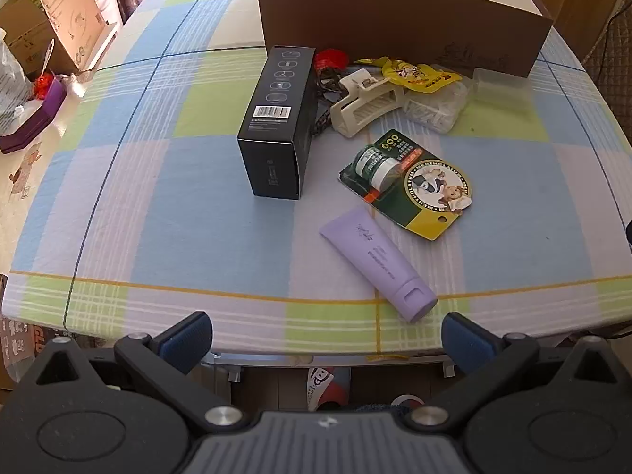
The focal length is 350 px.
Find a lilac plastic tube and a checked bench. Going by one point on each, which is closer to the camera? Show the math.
Lilac plastic tube: pixel (378, 263), depth ≈ 26.4 cm
Checked bench: pixel (155, 211), depth ≈ 31.5 cm
Comparison: 26.4 < 31.5
Closer to the camera: lilac plastic tube
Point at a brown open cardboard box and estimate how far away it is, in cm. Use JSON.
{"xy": [400, 18], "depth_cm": 33.4}
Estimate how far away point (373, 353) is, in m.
0.255
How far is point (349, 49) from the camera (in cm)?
38.5
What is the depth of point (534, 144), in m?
0.347
